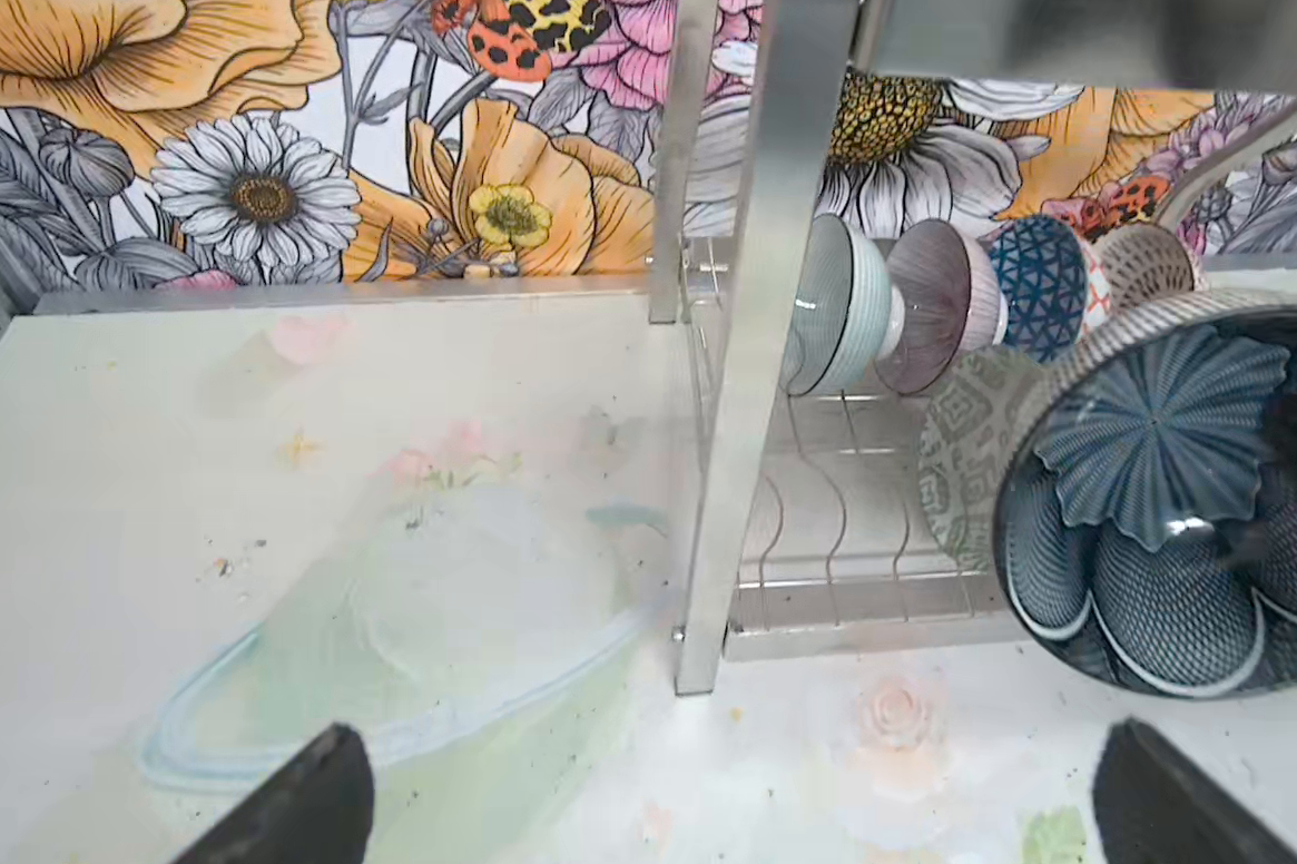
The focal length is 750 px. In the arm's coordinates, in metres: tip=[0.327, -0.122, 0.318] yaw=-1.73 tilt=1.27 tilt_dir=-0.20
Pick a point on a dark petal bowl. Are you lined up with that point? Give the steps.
Dark petal bowl: pixel (1168, 500)
Going straight down, the gripper lands: below the picture
Error right in the picture ≈ 0.142 m
Error up in the picture ≈ 0.100 m
Picture right, in the arm's axes = (cos(yaw), sin(yaw)) = (cos(-1.73), sin(-1.73)) = (-0.159, -0.987)
Picture up, in the arm's axes = (-sin(yaw), cos(yaw)) = (0.987, -0.159)
Move = error right * picture right + error up * picture up = 0.142 * (-0.159, -0.987) + 0.100 * (0.987, -0.159) = (0.076, -0.156) m
New position = tip + move = (0.327, -0.122) + (0.076, -0.156) = (0.403, -0.278) m
Distance to move = sqrt(0.076^2 + (-0.156)^2) = 0.174 m
Lined up (within 0.02 m)? 0.174 >= 0.02, so no
